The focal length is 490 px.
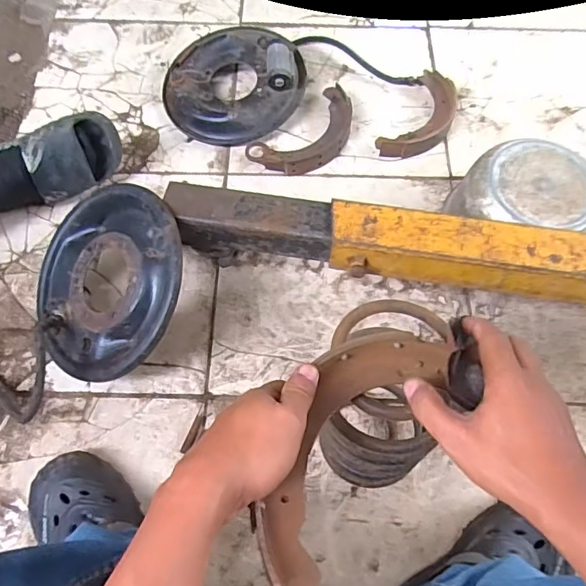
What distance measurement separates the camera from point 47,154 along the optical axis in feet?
2.496

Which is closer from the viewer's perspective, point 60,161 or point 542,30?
point 60,161

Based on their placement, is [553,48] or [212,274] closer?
[212,274]

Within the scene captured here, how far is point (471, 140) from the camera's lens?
2.979 feet

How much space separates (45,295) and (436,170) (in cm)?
67.9

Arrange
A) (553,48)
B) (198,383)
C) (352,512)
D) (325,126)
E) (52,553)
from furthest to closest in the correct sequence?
(553,48) → (325,126) → (198,383) → (352,512) → (52,553)

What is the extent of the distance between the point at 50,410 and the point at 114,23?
2.622 ft

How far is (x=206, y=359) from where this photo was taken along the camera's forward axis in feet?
2.415

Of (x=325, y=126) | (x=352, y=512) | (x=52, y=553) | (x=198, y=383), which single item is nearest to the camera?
(x=52, y=553)

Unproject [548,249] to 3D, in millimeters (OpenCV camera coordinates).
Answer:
(328, -56, 634)

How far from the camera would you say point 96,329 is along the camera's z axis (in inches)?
26.84

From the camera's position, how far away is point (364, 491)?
66.2 centimetres

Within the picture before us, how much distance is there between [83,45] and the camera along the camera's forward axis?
1.003 meters

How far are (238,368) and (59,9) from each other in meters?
0.870

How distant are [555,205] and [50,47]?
981 millimetres

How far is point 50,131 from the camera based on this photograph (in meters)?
0.764

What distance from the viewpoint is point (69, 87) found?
3.157ft

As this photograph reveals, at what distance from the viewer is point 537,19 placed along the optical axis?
1.054m

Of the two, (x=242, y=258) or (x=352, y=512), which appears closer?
(x=352, y=512)

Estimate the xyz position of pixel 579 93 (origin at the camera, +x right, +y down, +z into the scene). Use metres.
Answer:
(0.556, -0.388, 0.959)

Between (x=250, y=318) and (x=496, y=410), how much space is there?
1.581ft

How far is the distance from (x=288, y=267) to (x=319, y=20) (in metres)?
0.590

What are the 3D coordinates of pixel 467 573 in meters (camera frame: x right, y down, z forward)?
(0.179, 0.288, 0.507)
